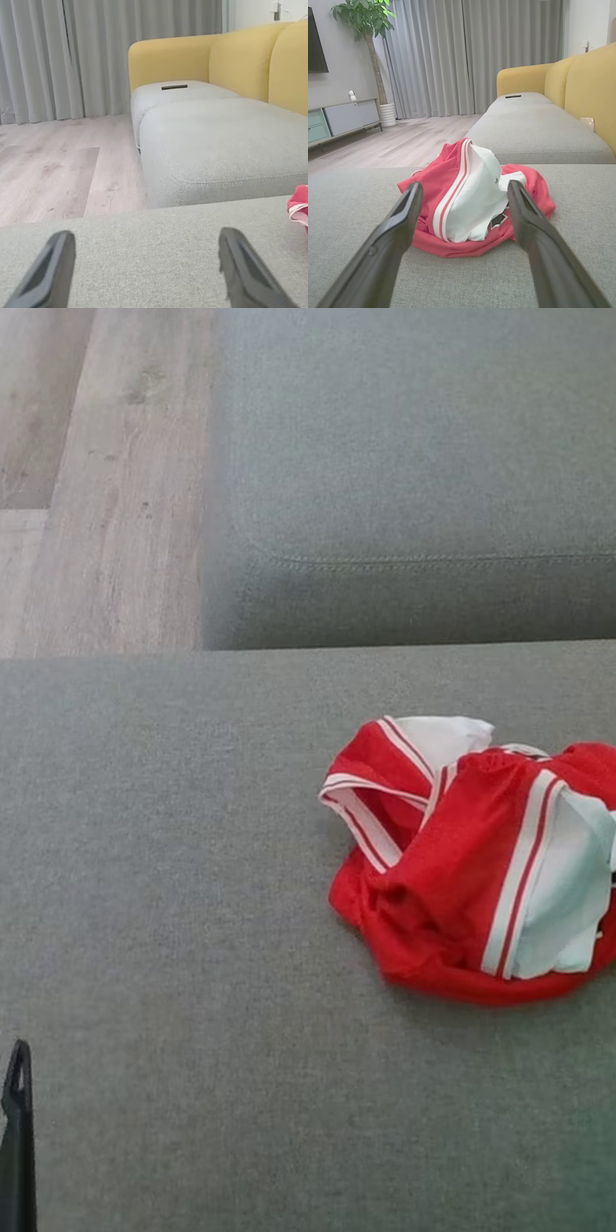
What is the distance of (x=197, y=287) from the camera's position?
0.337 meters

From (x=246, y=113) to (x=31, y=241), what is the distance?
3.185ft

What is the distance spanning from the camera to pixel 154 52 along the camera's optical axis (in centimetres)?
300.1

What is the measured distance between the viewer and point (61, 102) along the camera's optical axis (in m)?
3.917

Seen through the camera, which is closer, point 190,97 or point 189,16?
point 190,97

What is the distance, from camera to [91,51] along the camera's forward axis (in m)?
3.839

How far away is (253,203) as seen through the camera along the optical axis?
53.3cm

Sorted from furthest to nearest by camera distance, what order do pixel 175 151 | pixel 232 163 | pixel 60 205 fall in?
1. pixel 60 205
2. pixel 175 151
3. pixel 232 163

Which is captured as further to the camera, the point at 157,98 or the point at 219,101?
the point at 157,98

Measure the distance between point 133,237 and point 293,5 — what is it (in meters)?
2.162

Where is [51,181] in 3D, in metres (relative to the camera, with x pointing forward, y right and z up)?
(1.938, -0.536, -0.144)

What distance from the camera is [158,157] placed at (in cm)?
102.3

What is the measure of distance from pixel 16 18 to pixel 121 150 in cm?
207.4

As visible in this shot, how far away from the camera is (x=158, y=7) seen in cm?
379.8

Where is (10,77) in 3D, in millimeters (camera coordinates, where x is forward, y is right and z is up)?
(3806, -1439, 762)

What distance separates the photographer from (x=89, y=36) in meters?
3.802

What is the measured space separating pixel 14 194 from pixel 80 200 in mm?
362

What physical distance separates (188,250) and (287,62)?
1376 millimetres

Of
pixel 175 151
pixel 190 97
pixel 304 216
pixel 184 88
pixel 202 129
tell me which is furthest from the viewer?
pixel 184 88

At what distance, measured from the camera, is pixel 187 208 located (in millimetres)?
542

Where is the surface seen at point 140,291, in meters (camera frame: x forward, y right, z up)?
(0.338, -0.013, -0.130)

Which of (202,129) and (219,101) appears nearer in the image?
(202,129)

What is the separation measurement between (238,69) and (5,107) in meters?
2.636
